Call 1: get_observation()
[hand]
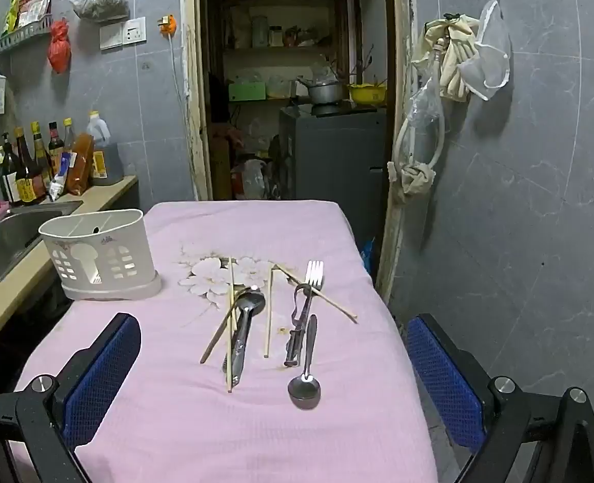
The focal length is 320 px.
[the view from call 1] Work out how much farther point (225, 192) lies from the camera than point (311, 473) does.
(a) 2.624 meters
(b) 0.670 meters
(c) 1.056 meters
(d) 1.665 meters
(d)
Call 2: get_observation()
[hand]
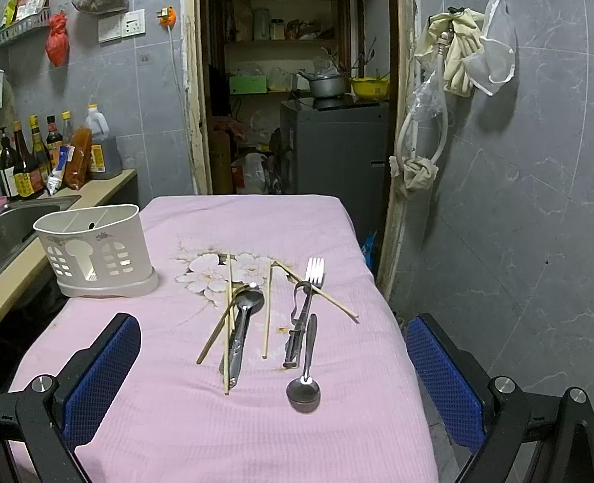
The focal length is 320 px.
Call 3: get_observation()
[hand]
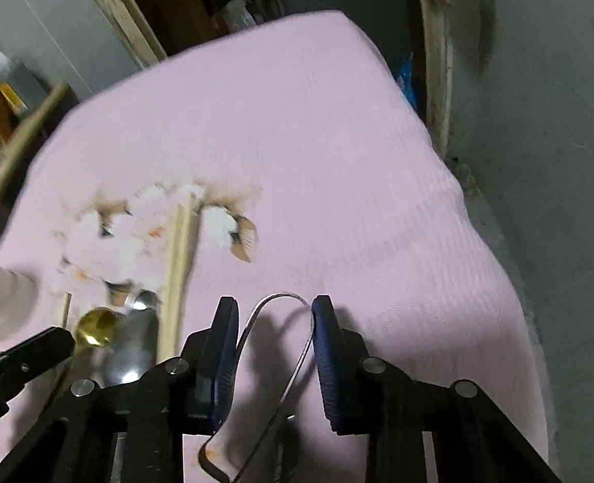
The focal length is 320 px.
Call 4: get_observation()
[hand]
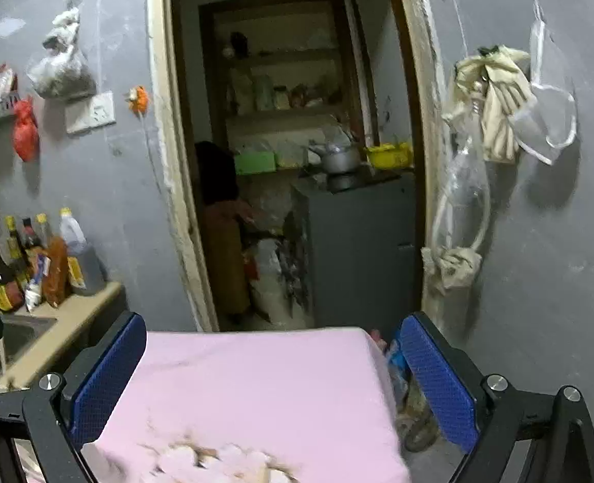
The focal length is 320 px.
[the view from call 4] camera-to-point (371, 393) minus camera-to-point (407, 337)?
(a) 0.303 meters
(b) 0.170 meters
(a)
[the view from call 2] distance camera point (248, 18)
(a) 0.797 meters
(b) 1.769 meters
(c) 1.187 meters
(b)
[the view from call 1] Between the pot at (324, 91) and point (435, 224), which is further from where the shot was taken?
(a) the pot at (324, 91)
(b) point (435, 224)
(a)
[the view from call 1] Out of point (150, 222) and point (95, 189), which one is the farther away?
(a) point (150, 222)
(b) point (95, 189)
(b)
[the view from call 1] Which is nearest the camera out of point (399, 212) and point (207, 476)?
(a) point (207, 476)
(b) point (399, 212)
(a)
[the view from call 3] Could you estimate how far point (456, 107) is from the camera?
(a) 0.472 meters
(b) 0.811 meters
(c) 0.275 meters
(b)
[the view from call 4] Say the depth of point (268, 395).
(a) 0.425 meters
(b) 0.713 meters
(a)
